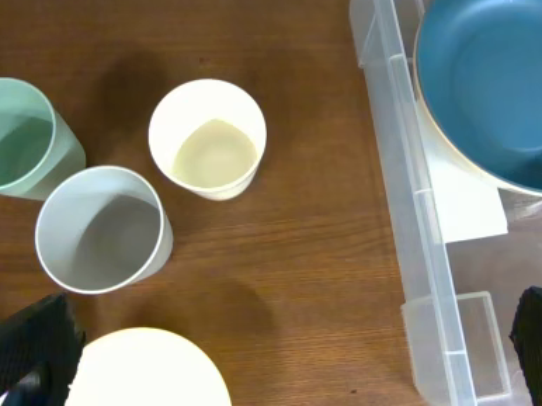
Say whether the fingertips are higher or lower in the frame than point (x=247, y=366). higher
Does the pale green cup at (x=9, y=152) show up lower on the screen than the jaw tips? no
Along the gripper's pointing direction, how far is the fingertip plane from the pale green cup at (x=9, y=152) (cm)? 24
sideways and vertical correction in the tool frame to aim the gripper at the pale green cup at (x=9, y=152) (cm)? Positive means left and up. 23, -8
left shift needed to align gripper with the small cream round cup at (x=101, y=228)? yes
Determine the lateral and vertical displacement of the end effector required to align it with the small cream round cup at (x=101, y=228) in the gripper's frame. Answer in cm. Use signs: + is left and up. 15, -13
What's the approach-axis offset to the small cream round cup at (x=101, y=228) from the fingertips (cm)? 21
